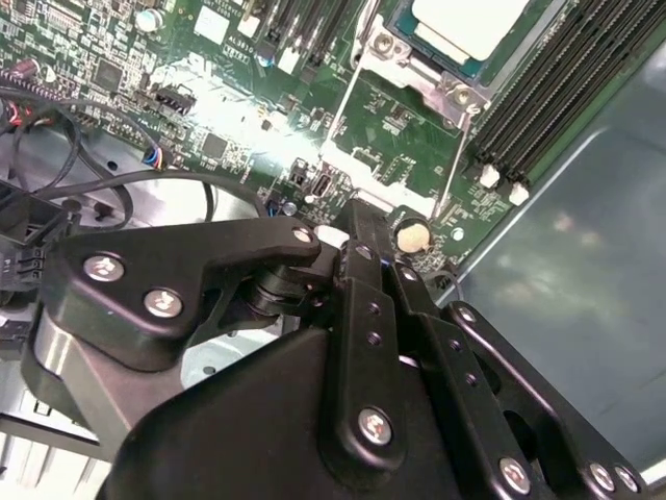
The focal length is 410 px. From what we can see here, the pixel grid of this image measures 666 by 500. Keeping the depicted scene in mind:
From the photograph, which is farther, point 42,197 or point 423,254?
point 423,254

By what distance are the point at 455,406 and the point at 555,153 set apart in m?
0.191

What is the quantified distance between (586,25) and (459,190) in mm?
95

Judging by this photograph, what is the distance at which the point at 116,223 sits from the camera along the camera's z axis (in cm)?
26.0

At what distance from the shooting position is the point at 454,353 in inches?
3.59

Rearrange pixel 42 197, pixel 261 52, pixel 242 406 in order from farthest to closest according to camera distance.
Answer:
pixel 42 197 > pixel 261 52 > pixel 242 406

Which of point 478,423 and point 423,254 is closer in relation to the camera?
point 478,423

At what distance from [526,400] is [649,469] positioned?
0.058 metres

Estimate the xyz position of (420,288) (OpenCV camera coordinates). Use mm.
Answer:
(27, 12, 125)

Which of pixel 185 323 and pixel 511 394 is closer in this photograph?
pixel 185 323

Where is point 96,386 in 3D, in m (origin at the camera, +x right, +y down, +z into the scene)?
(-0.037, 0.022, 0.064)

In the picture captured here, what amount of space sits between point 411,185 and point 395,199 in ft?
0.183

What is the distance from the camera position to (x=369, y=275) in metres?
0.113

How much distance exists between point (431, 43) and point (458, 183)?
7.8 cm

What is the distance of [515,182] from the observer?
0.719ft

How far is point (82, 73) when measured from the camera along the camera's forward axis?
19.9 cm

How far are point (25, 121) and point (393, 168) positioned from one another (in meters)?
0.189

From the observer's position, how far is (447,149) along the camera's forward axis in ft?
0.726

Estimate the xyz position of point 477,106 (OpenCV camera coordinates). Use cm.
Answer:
(7.3, -7.1, 20.5)

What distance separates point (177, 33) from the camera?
191 millimetres

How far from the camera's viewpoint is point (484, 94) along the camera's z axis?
0.204m

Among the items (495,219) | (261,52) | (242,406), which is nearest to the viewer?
(242,406)

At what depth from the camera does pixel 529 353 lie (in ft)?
0.616
